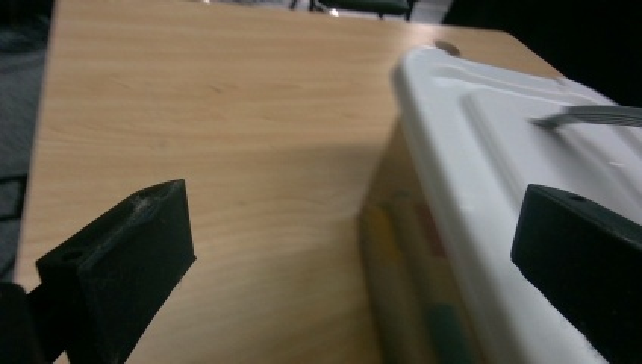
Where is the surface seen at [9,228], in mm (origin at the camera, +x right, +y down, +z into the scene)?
(-727, 107, 762)

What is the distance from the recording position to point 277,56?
0.403m

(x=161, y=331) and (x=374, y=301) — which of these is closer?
(x=161, y=331)

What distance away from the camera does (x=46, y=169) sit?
0.235 m

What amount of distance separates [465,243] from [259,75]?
1.053 ft

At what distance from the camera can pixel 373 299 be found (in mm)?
230

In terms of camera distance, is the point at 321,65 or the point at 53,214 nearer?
the point at 53,214

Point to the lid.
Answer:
(485, 150)

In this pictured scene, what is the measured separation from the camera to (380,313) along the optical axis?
21.9 cm

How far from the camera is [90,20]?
1.174 feet

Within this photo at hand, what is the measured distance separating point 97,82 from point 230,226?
0.650 feet

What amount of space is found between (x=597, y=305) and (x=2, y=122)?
4.319 feet

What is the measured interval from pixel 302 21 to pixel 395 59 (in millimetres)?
148

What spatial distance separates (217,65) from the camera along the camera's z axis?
362mm

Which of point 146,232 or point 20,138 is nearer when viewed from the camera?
point 146,232

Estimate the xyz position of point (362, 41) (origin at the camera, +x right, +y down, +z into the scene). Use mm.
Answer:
(61, -208, 487)

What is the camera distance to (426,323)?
0.173 meters

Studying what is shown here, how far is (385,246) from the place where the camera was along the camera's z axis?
22.1 centimetres
